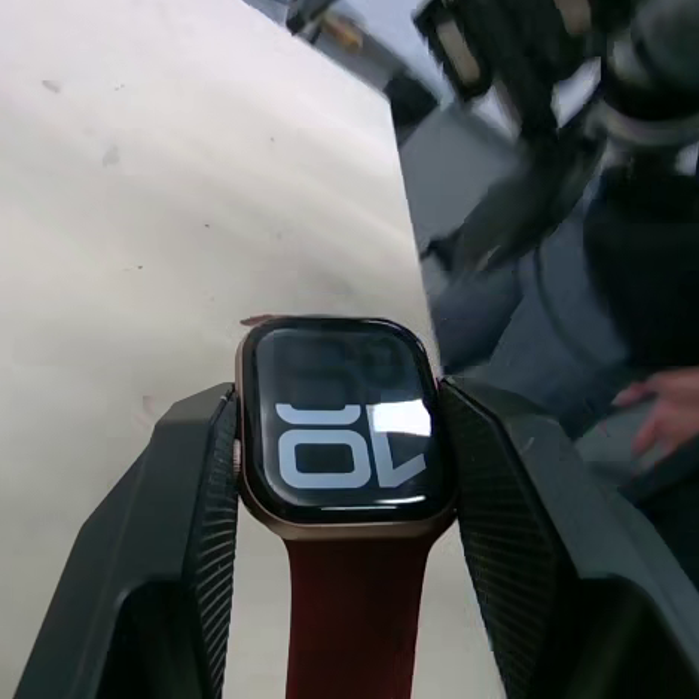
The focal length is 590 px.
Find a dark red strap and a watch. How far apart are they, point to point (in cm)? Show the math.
Dark red strap: pixel (354, 588), depth ≈ 8.6 cm
Watch: pixel (345, 464), depth ≈ 8.9 cm
Gap across the image ≈ 1.8 cm
Depth gap = 8.9 - 8.6 = 0.3 cm
Distance = sqrt(gap across the image^2 + depth gap^2) = sqrt(1.8^2 + 0.3^2) = 1.8 cm
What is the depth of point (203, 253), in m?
0.26
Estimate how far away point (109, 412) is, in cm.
18.4
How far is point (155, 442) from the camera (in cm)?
7.8
